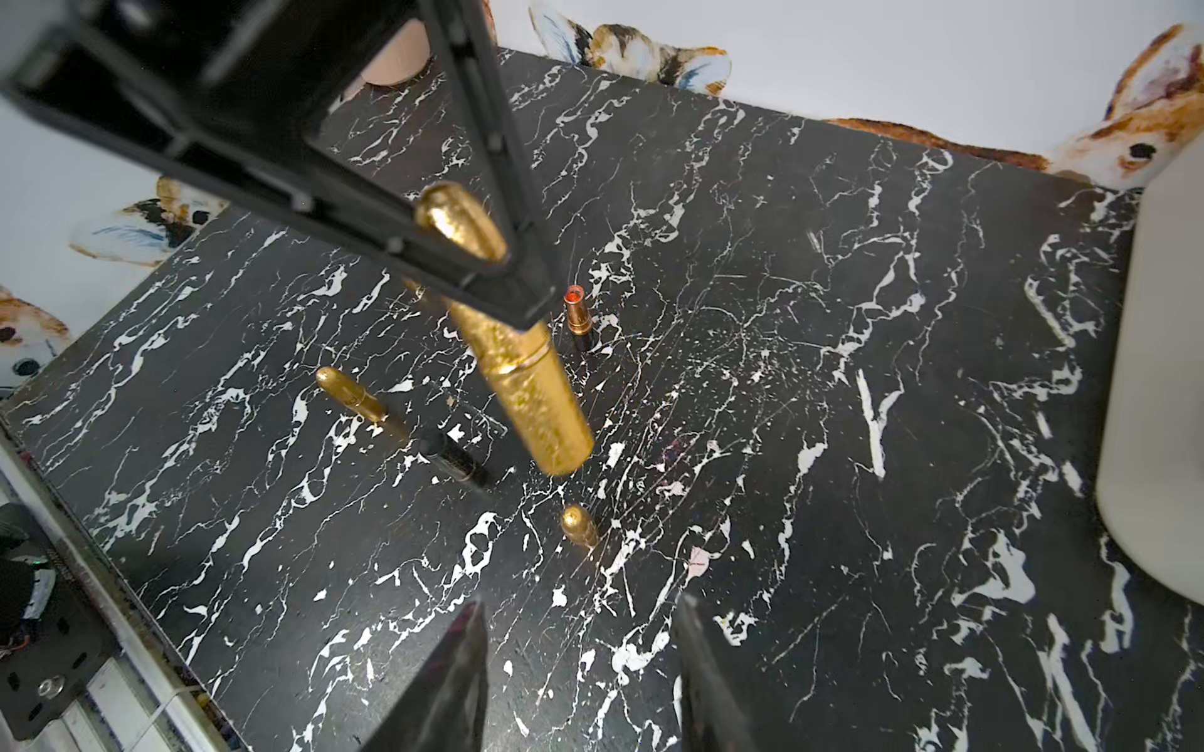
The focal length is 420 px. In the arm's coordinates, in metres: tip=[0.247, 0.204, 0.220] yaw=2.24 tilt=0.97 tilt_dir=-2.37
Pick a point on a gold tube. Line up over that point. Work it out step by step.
Gold tube: pixel (520, 366)
Spot straight below the gripper: (630, 625)
Offset right in the picture ~ -0.013 m
Offset up in the picture ~ 0.050 m
Picture right, in the arm's axes = (cos(yaw), sin(yaw)) = (cos(2.24), sin(2.24)) = (-0.620, 0.784)
Picture up, in the arm's axes = (-sin(yaw), cos(yaw)) = (-0.784, -0.620)
Move = offset right * picture right + offset up * picture up = -0.013 * (-0.620, 0.784) + 0.050 * (-0.784, -0.620) = (-0.031, -0.041) m
Target = tip + move = (0.247, 0.204) + (-0.031, -0.041) = (0.216, 0.163) m
Length of the move = sqrt((-0.031)**2 + (-0.041)**2) = 0.051 m
Lined up to begin with (within 0.02 m)? 0.051 >= 0.02, so no
